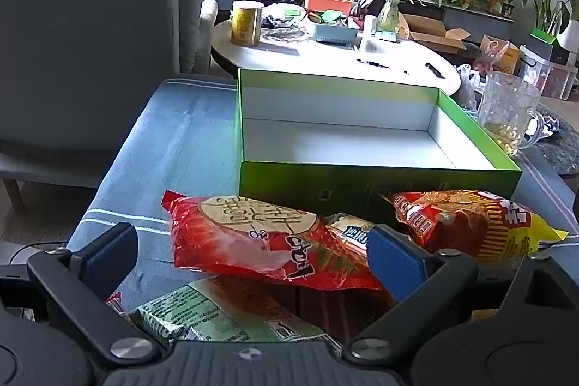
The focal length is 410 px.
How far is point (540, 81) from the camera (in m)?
2.301
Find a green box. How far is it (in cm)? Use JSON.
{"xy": [321, 144], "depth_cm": 47.5}
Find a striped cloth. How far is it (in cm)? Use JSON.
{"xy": [179, 146], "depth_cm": 44.6}
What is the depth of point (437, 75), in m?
1.060
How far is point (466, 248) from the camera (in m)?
0.248
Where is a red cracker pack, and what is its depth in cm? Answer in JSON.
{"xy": [233, 235], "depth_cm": 23.5}
